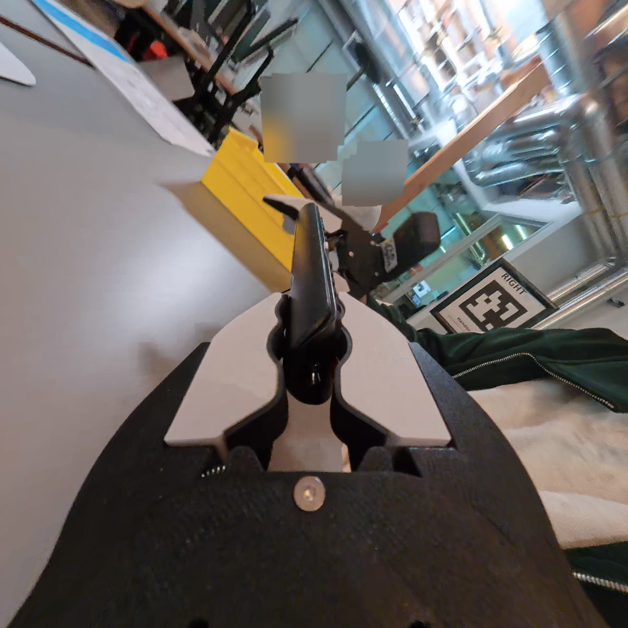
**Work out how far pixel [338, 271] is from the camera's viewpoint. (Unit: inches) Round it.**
13 inches

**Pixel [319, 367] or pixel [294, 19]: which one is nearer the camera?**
Pixel [319, 367]

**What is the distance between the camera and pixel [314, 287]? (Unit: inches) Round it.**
4 inches

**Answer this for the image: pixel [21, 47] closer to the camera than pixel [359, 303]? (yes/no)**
No

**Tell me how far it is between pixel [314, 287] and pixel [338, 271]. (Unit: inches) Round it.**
8 inches

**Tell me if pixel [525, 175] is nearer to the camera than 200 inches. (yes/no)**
Yes

